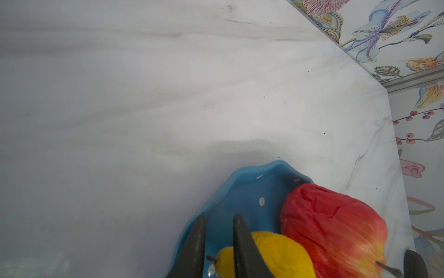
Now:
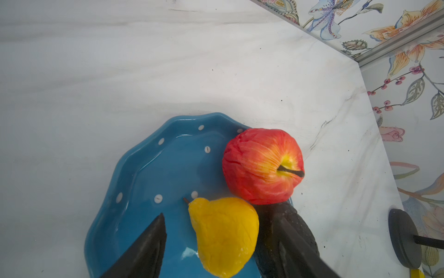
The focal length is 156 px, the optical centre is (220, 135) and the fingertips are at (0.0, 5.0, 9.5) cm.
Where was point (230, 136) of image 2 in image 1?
[283, 184]
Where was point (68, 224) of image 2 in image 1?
out of view
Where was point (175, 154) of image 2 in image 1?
[231, 210]
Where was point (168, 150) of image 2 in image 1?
[224, 206]
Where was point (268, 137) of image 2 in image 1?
[361, 219]
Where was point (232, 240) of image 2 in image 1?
out of view
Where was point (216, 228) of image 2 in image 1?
out of view
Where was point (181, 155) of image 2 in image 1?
[237, 210]
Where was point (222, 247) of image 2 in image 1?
out of view
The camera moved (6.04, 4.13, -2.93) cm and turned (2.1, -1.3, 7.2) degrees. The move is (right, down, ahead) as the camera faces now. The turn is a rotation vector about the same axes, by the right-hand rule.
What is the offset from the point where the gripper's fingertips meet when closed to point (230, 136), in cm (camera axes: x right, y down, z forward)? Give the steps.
In image 1: (283, 184)
Lens distortion: small
Without the rotation = (283, 184) rotated by (-2.1, 1.3, -7.2) degrees = (294, 182)
Shift in x = 294 − 230 = 64 px
Pixels from centre = 294 − 220 = 74 px
Depth = (focal length × move right − pixels from centre × move ahead) / shift = (156 × 6.04 − 74 × (-2.93)) / 64 = (942.24 − (-216.82)) / 64 = 1159.06 / 64 = 18.1 cm
Right of the camera = (x − centre x) × depth / focal length = (230 − 220) × 18.1 / 156 = 1.2 cm
Down from the camera = (y − centre y) × depth / focal length = (136 − 135) × 18.1 / 156 = 0.1 cm
From the fingertips = (right, down, depth) − fingertips = (1.2, 0.1, 18.1) − (0.0, 5.0, 9.5) = (1.2, -4.9, 8.6) cm
Would closing now pinch that exact spot? no
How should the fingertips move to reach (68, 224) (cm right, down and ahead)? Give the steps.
In image 1: out of view, so can't triangulate
Depth ≈ 11.2 cm
Right of the camera ≈ -11.0 cm
Down from the camera ≈ 6.0 cm
From the fingertips = (right, down, depth) − fingertips = (-11.0, 6.0, 11.2) − (0.0, 5.0, 9.5) = (-11.0, 1.0, 1.7) cm
Would closing now pinch that exact spot? no
